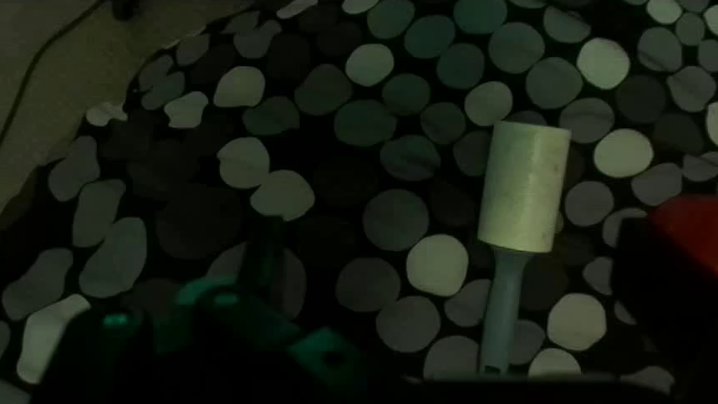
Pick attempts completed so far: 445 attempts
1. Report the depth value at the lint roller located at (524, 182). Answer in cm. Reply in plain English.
The z-distance from the camera to the lint roller located at (524, 182) is 48.9 cm.
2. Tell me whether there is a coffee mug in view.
No, there is no coffee mug in view.
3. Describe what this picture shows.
A dimly lit view from a gripper camera shows a lint roller lying on dark fabric covered in pale and grey dots, with a red object at the right edge.
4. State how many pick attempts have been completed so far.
445 attempts have been completed so far.
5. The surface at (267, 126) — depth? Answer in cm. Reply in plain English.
Relative to the camera, the surface at (267, 126) sits at a depth of 53.8 cm.
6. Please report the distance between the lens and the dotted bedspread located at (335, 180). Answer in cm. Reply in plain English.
In this image, the depth of the dotted bedspread located at (335, 180) is roughly 52.2 cm.
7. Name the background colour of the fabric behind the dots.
The fabric's background is black.
